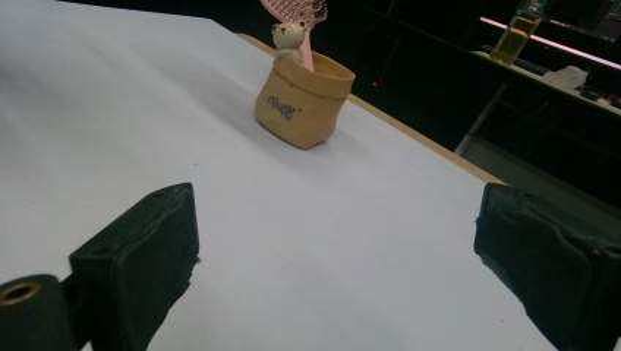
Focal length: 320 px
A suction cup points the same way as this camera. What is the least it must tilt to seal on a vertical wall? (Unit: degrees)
~32 deg.
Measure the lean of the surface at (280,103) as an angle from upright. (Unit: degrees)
~3 deg.
